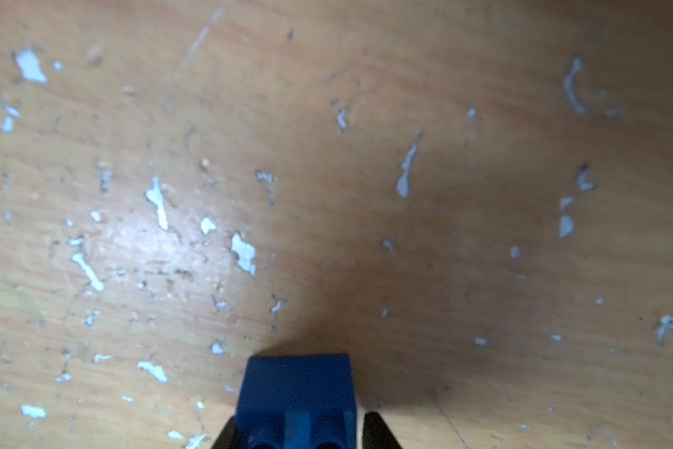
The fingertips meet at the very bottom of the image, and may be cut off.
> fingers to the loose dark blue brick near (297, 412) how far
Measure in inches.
0.8 inches
